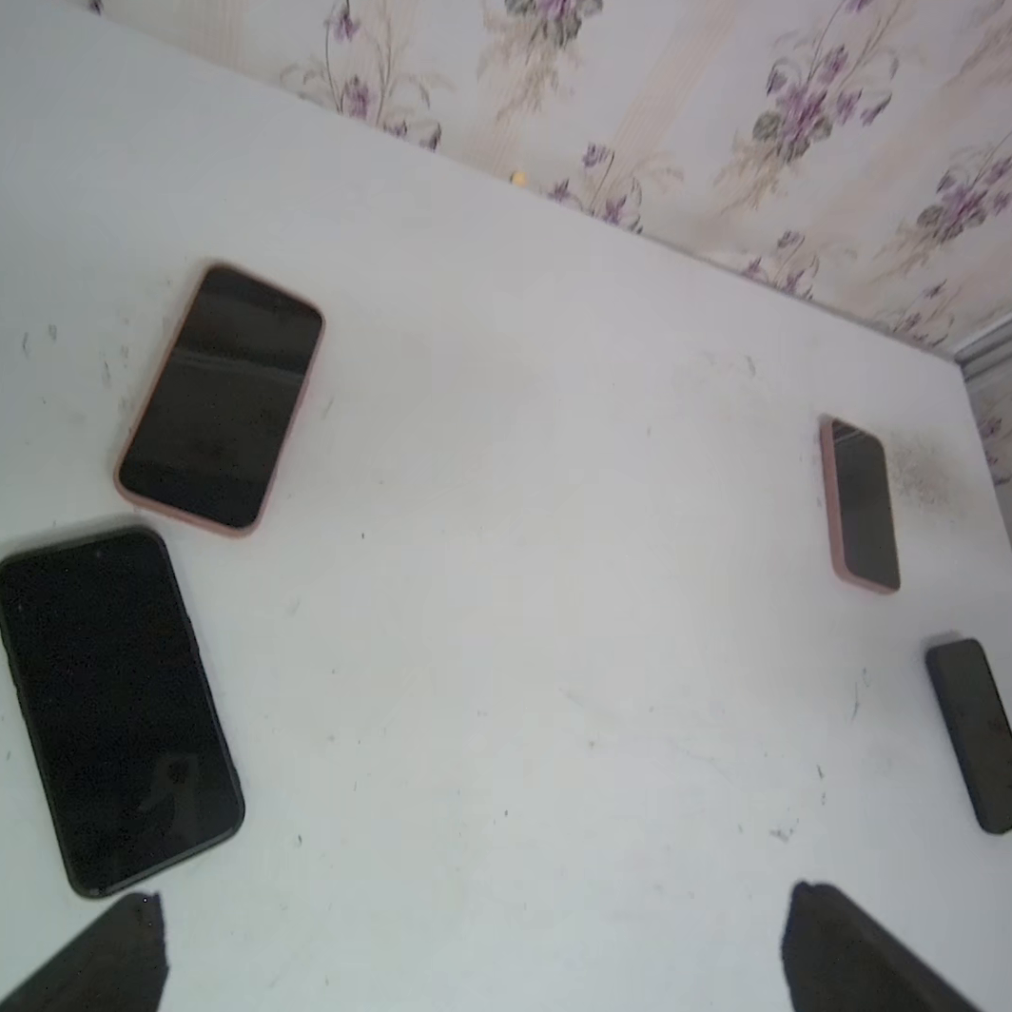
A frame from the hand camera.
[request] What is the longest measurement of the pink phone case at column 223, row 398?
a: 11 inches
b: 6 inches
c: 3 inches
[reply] b
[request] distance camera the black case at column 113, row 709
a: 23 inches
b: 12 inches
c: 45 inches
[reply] b
